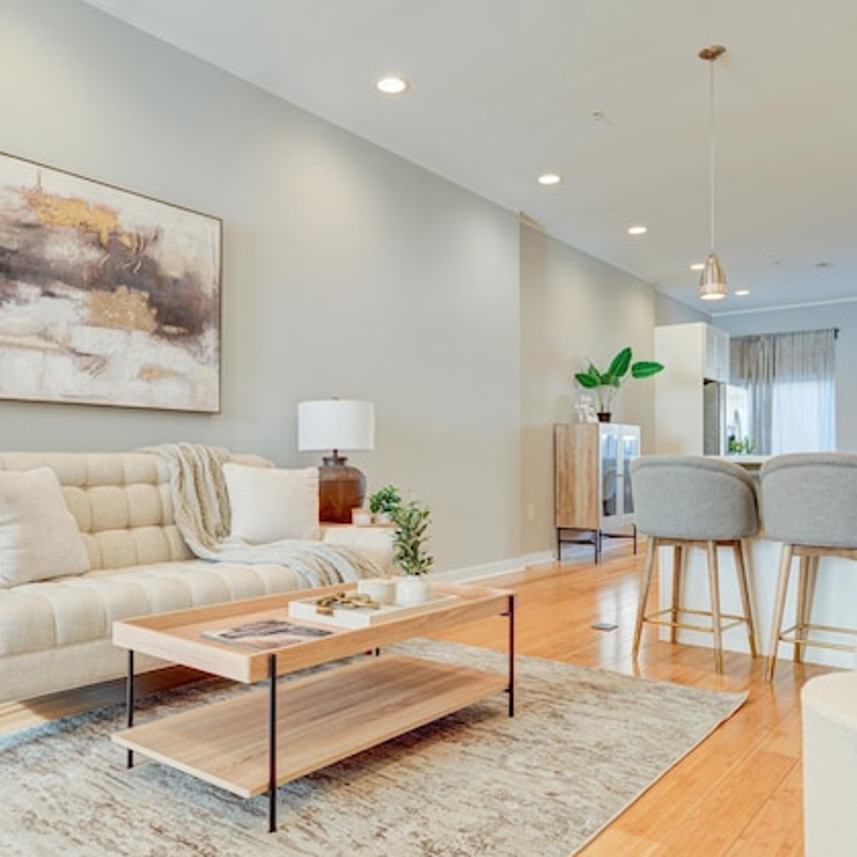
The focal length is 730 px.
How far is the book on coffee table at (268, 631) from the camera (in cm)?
200.2
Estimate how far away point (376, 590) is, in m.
2.402
